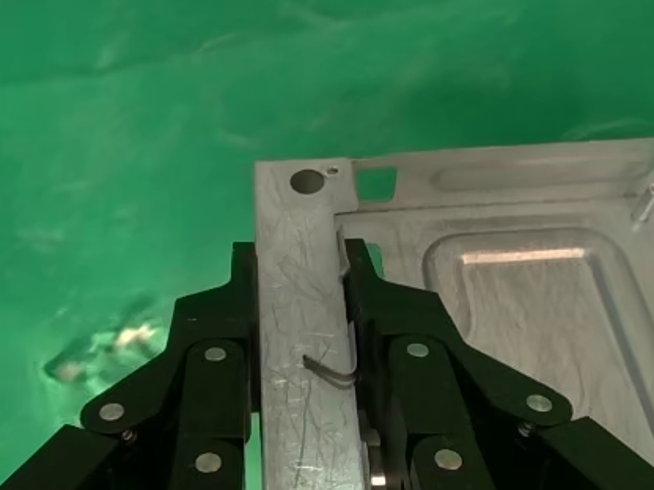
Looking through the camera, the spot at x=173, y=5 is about 25.0 cm away.
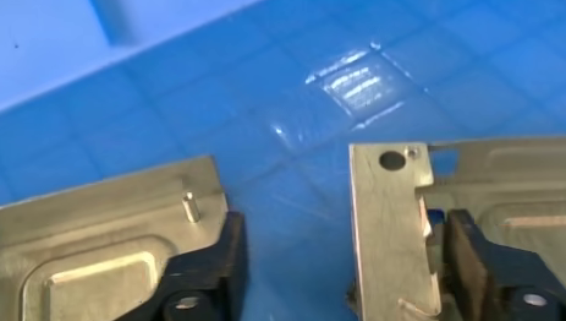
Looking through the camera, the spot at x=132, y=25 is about 23.5 cm away.
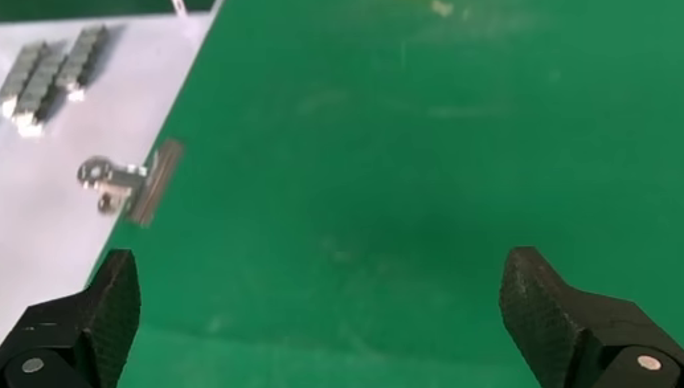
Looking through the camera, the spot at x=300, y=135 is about 40.1 cm away.
